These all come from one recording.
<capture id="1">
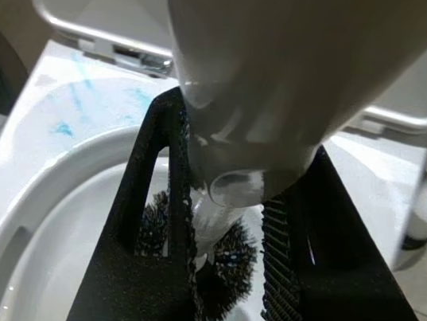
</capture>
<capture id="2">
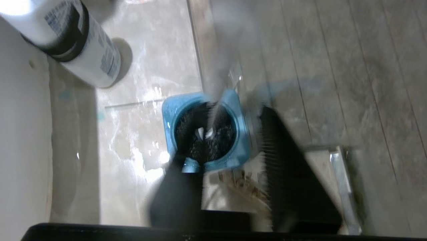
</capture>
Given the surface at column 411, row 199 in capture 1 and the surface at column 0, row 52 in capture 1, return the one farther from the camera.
The surface at column 0, row 52 in capture 1
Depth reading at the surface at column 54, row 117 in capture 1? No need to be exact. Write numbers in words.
Fifty centimetres
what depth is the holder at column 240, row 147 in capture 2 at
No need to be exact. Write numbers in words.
Twenty-six centimetres
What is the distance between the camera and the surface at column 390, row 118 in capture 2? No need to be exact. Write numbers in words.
Forty-six centimetres
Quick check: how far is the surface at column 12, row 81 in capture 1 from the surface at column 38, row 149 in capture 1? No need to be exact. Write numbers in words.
Twenty-four centimetres
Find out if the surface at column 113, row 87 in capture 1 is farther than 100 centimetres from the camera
No
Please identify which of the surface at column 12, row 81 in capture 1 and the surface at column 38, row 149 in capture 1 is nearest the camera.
The surface at column 38, row 149 in capture 1
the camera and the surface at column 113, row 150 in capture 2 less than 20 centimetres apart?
No
